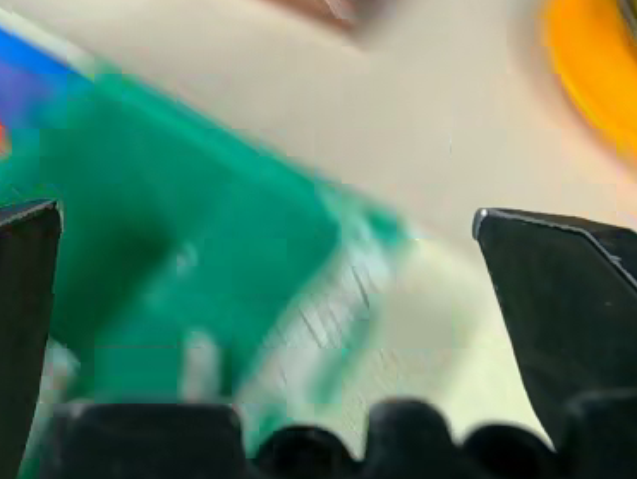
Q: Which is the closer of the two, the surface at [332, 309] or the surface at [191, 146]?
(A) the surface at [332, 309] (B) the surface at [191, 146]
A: (A) the surface at [332, 309]
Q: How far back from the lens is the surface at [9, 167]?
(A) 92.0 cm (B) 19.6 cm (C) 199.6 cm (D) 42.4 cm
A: (B) 19.6 cm
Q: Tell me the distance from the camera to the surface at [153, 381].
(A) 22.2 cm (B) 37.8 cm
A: (A) 22.2 cm
